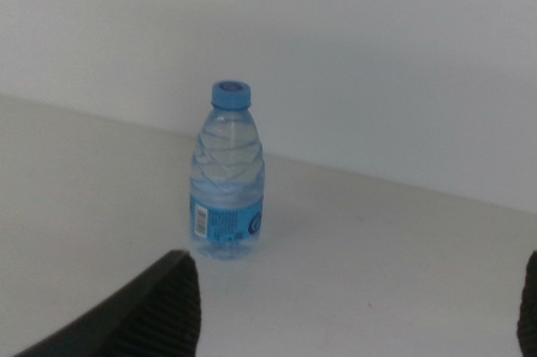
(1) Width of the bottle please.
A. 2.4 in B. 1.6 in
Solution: A
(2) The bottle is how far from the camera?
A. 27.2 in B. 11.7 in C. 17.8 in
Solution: C
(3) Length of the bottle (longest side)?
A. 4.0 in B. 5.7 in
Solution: B
